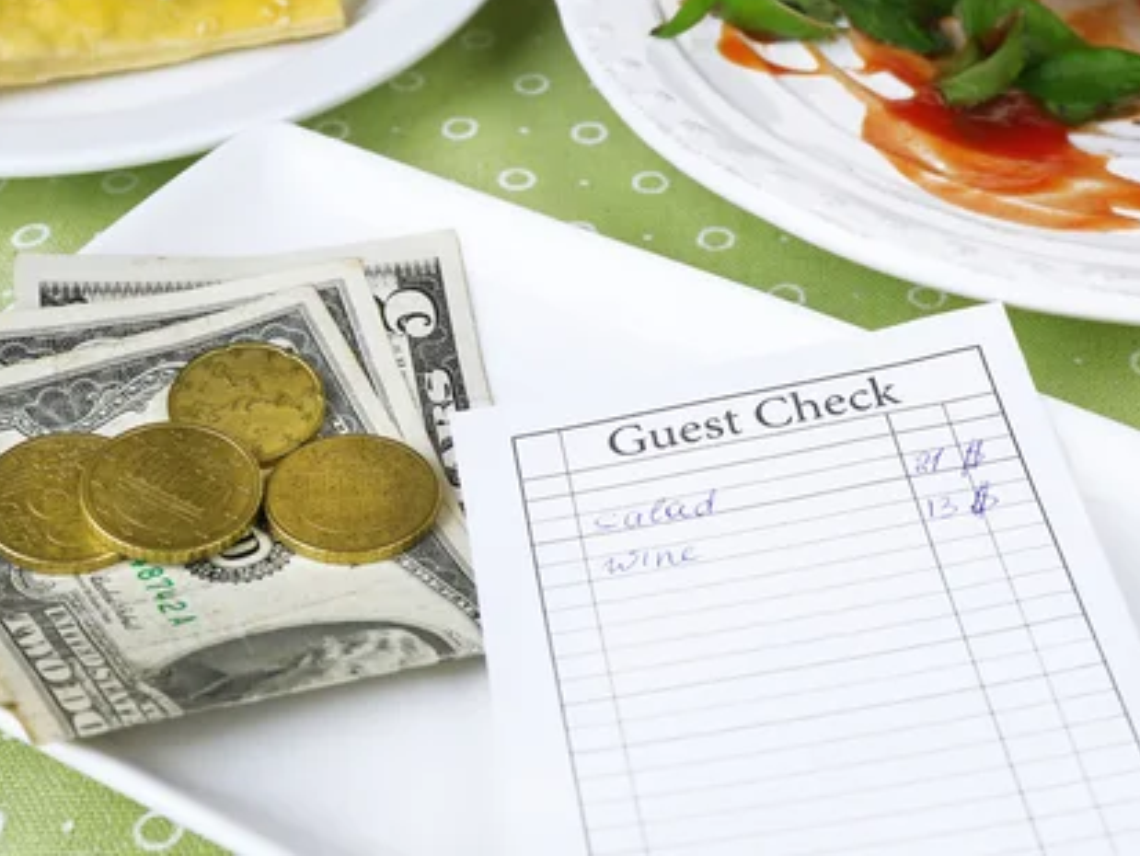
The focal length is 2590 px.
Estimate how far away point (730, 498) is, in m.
0.353
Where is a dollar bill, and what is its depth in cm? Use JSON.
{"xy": [142, 603], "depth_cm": 34.4}
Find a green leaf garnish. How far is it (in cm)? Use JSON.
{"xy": [1105, 81], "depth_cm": 43.7}
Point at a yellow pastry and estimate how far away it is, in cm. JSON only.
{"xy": [117, 20], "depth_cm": 45.5}
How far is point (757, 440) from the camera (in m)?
0.360
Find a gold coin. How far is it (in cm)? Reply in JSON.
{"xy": [172, 492], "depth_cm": 35.2}
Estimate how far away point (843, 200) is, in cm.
40.6
